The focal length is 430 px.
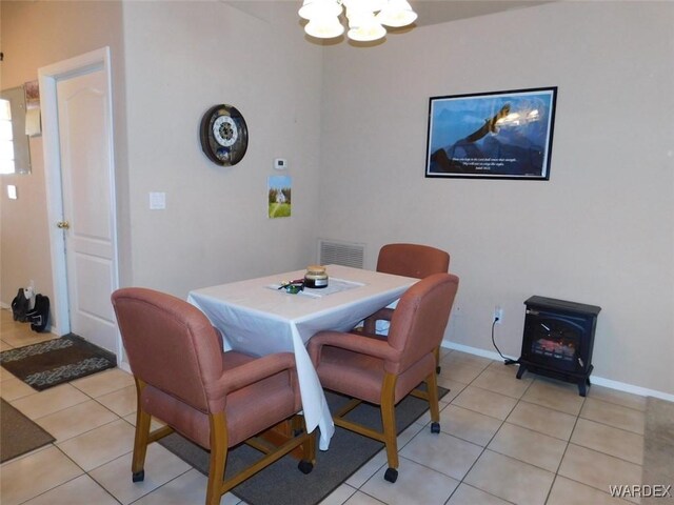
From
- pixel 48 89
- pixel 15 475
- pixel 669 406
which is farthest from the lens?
pixel 48 89

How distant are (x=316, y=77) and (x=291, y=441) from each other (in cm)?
343

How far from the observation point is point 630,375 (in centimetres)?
302

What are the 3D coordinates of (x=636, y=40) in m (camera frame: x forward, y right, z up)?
(2.79, 1.95, 1.38)

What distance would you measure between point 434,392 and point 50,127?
3553mm

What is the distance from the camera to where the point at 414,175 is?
3822mm

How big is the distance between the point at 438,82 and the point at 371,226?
1.40m

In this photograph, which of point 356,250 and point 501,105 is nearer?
point 501,105

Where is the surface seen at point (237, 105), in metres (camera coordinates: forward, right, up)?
(3.48, -0.81, 1.19)

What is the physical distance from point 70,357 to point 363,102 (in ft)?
10.8

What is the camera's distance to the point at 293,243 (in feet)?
13.9

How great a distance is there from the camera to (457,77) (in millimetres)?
3502

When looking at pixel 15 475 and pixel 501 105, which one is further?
pixel 501 105

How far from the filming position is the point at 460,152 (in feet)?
11.6

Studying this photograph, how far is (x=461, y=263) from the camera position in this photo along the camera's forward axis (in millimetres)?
3660

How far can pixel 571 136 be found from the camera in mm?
3068

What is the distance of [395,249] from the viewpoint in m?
3.26

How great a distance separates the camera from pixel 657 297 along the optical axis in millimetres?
2867

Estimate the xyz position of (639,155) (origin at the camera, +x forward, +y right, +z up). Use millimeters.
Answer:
(2846, 2007, 646)

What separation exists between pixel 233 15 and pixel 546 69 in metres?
2.40

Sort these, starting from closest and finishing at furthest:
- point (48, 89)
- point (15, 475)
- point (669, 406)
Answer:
1. point (15, 475)
2. point (669, 406)
3. point (48, 89)

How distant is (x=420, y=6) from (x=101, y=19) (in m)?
2.23

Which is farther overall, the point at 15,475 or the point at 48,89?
the point at 48,89
